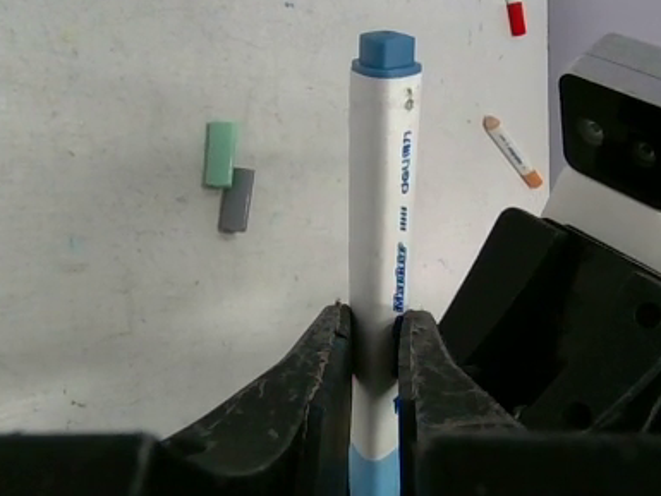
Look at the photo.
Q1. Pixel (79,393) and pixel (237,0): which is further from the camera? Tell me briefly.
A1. Of the pair pixel (79,393) and pixel (237,0), the one farther out is pixel (237,0).

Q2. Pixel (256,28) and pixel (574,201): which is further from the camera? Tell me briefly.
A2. Of the pair pixel (256,28) and pixel (574,201), the one farther out is pixel (256,28).

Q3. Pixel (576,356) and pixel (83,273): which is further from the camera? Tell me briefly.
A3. Of the pair pixel (576,356) and pixel (83,273), the one farther out is pixel (83,273).

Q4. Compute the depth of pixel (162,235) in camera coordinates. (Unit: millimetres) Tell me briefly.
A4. Measured from the camera, pixel (162,235) is 306 mm away.

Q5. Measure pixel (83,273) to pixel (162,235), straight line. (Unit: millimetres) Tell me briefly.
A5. A straight line from pixel (83,273) to pixel (162,235) would be 41 mm long.

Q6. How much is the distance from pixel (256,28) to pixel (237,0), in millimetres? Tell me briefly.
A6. The straight-line distance between pixel (256,28) and pixel (237,0) is 17 mm.

